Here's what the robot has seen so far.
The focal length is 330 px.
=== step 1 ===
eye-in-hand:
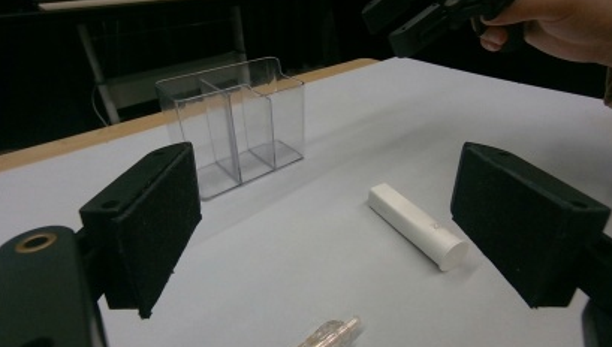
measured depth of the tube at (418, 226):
24.7 cm
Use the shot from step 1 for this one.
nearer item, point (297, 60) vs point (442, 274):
Point (442, 274)
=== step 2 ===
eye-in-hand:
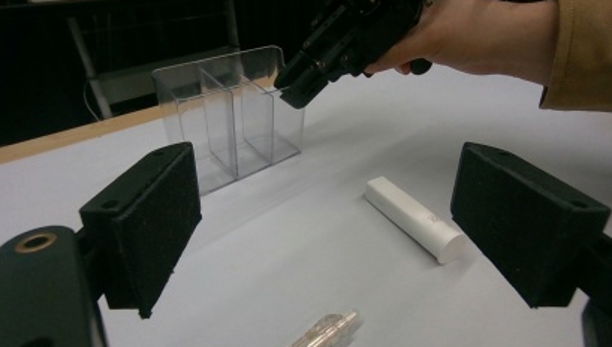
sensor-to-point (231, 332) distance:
19.6 cm
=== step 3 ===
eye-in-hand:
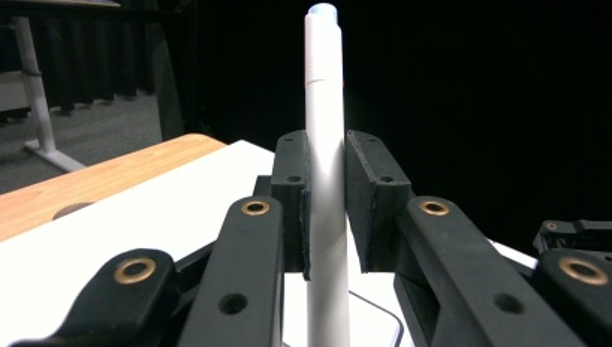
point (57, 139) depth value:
169.4 cm
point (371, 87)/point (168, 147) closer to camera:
Point (168, 147)
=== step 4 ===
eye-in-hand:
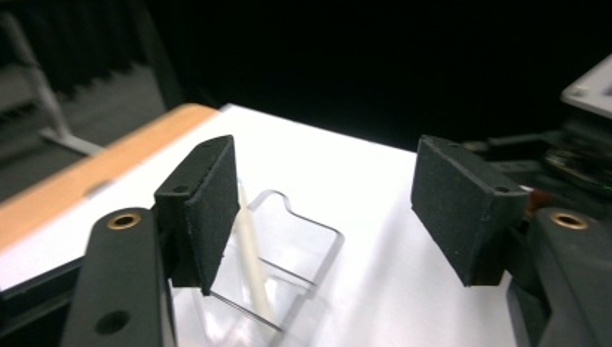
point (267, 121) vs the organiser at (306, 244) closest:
The organiser at (306, 244)
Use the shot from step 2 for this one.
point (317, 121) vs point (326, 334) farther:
Point (317, 121)
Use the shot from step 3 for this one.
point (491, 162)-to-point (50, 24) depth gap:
116.4 cm
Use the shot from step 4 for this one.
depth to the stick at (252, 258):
20.5 cm
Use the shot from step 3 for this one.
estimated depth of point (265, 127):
101.3 cm
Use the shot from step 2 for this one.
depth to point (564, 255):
6.9 cm
